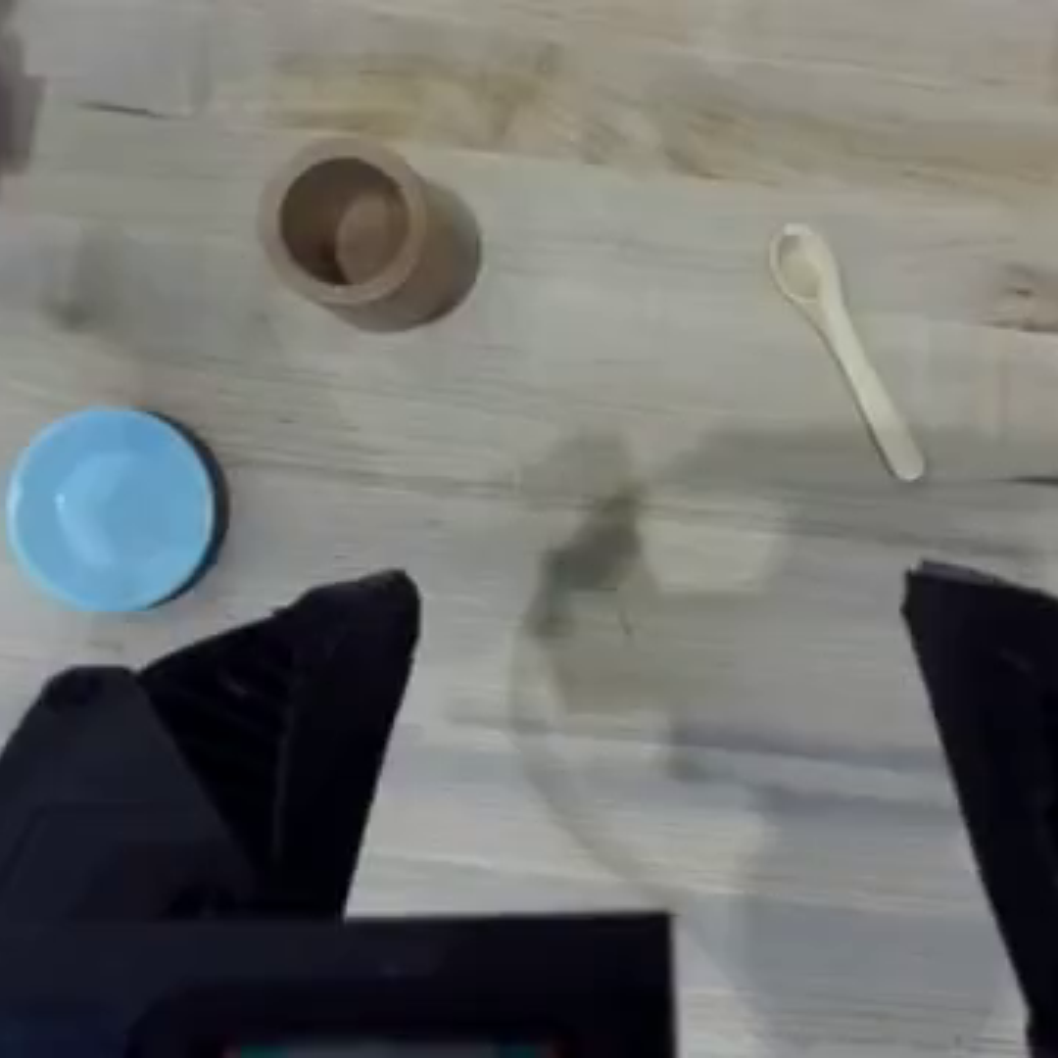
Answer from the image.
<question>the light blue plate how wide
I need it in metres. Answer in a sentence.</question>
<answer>The real width of the light blue plate is roughly 0.083 m.</answer>
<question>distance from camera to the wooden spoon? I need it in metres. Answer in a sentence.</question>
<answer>Seen from the camera, the wooden spoon lies at a depth of 0.424 m.</answer>
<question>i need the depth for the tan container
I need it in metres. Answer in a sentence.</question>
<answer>Along the camera's viewing axis, the tan container is 0.410 m out.</answer>
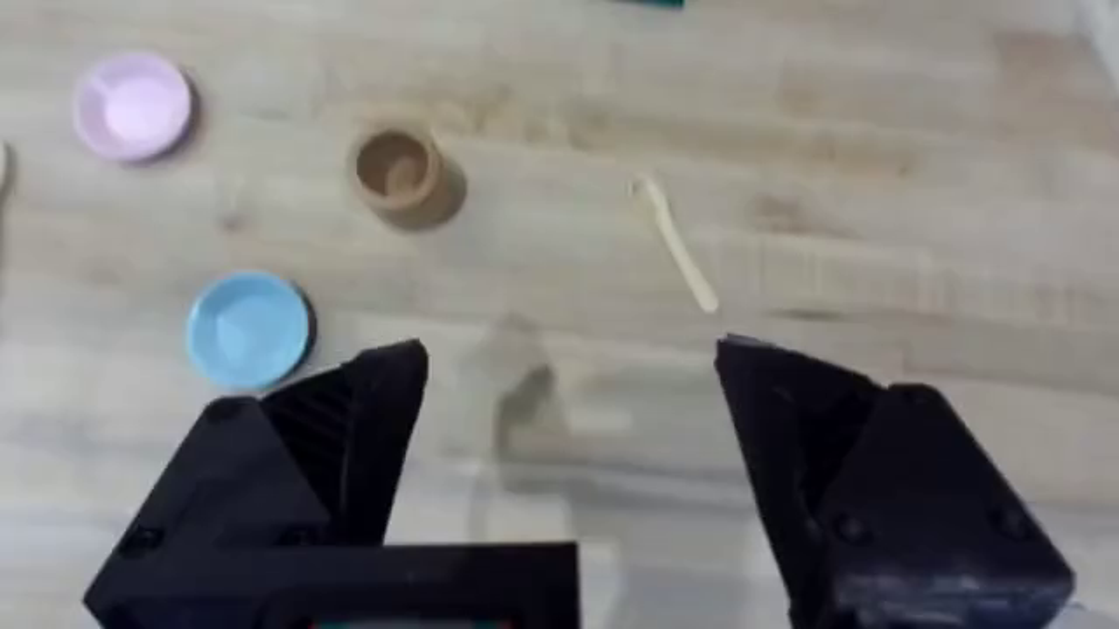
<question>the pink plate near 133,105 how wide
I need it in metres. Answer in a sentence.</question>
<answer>The real width of the pink plate near 133,105 is roughly 0.082 m.</answer>
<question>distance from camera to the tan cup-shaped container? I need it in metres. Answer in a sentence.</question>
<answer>Seen from the camera, the tan cup-shaped container lies at a depth of 0.437 m.</answer>
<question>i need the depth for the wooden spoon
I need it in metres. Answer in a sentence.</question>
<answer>Along the camera's viewing axis, the wooden spoon is 0.447 m out.</answer>
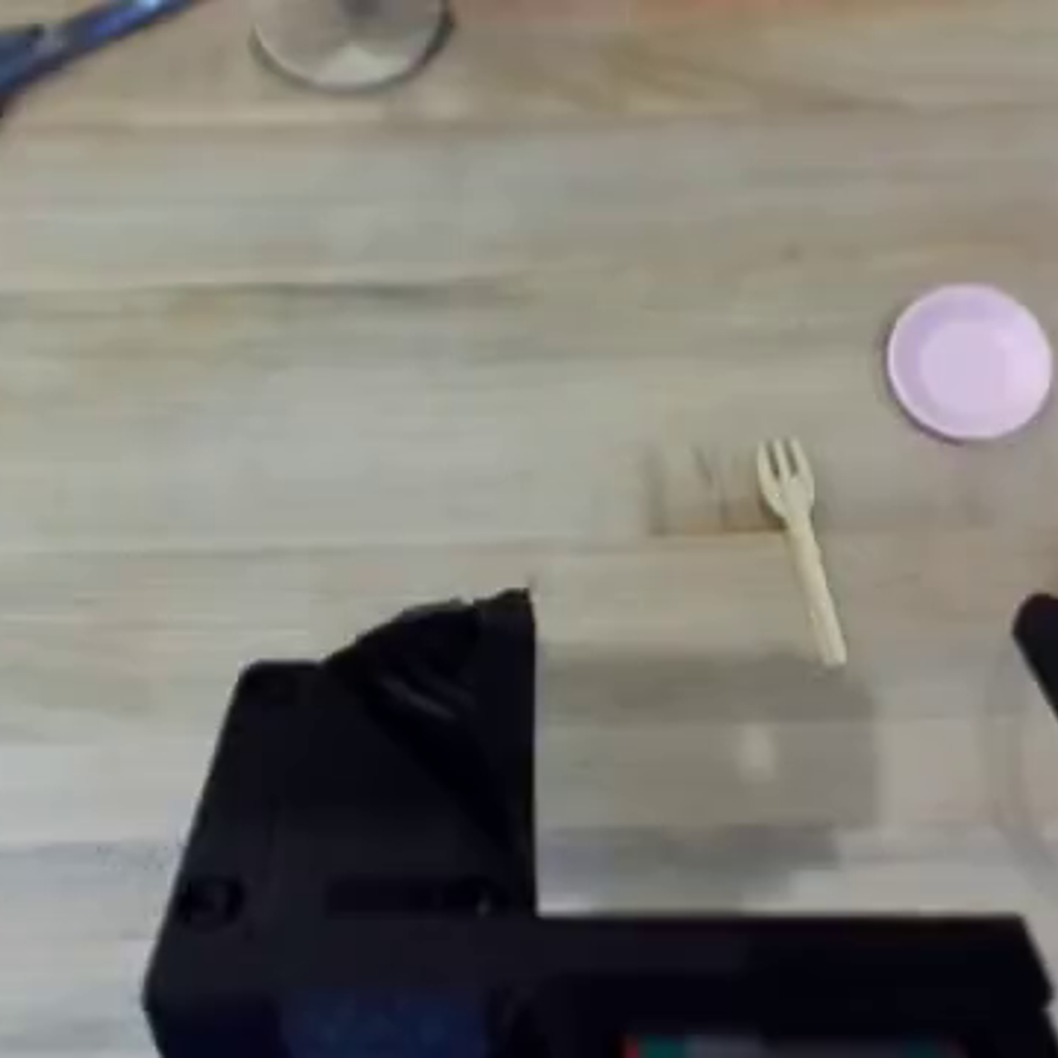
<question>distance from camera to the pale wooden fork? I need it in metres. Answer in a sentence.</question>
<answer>Seen from the camera, the pale wooden fork lies at a depth of 0.513 m.</answer>
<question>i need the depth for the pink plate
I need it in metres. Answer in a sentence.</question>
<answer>Along the camera's viewing axis, the pink plate is 0.527 m out.</answer>
